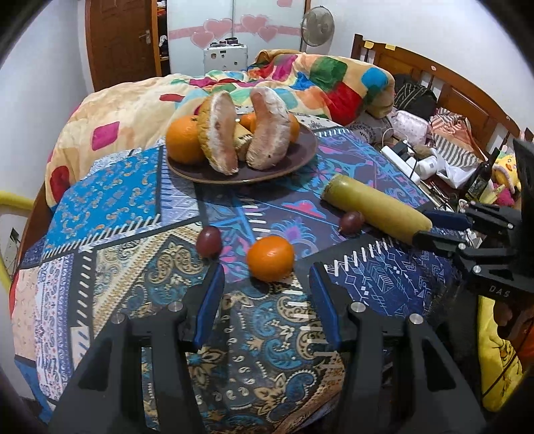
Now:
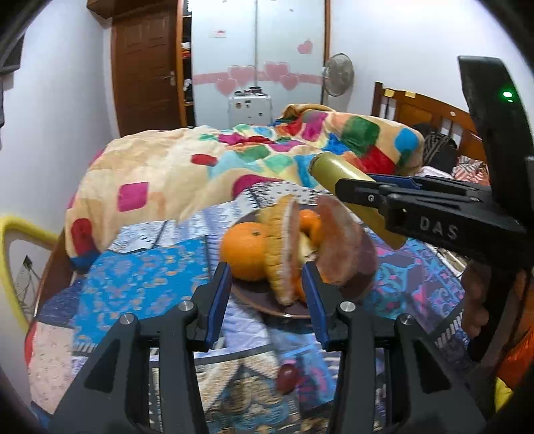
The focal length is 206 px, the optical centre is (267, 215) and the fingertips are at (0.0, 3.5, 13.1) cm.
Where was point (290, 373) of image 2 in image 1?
[210, 235]
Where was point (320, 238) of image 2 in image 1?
[255, 126]
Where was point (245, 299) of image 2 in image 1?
[182, 174]
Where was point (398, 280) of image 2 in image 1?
[345, 173]
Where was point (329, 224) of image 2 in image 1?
[260, 108]
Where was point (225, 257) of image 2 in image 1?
[168, 148]
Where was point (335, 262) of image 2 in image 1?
[266, 139]
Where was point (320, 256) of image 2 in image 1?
[253, 137]
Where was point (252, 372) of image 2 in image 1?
[179, 241]
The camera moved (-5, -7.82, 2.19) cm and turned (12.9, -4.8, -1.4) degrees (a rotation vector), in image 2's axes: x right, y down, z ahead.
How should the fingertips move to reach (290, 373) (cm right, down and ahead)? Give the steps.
Match in image 1: (210, 235)
Lens distortion: too large to triangulate
Depth by eye: about 12.6 cm
Right of the camera: about 1.8 cm
Down from the camera: about 12.5 cm
From the fingertips = (right, down, depth) - fingertips = (1.8, 12.5, 12.6) - (0.0, 3.5, 13.1) = (1.8, 9.0, -0.5) cm
Is that point where the fingertips would close? no
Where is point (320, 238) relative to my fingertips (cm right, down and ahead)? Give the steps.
Match in image 1: (255, 126)
Lens distortion: too large to triangulate
Depth by eye: about 21.9 cm
Right of the camera: about 5.8 cm
Down from the camera: about 2.5 cm
From the fingertips = (right, down, depth) - fingertips = (5.8, 2.5, 21.9) - (0.0, 3.5, 13.1) = (5.8, -1.0, 8.8) cm
Is that point where the fingertips would close? no
